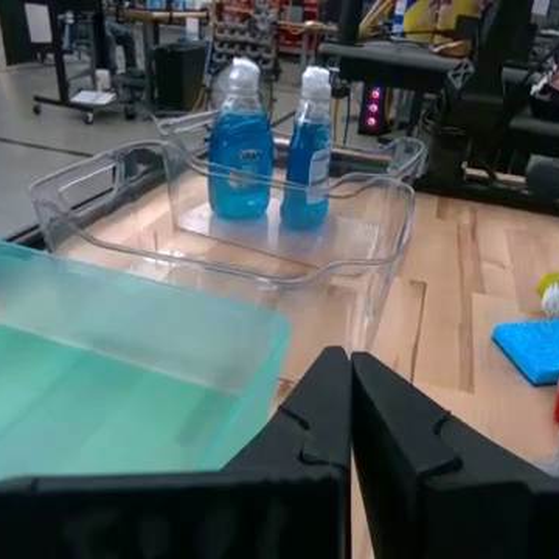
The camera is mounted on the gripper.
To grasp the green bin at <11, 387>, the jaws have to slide left.
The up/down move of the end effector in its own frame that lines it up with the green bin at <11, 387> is 12.0 centimetres down.
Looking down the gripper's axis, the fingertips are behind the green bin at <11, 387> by 18.8 centimetres.
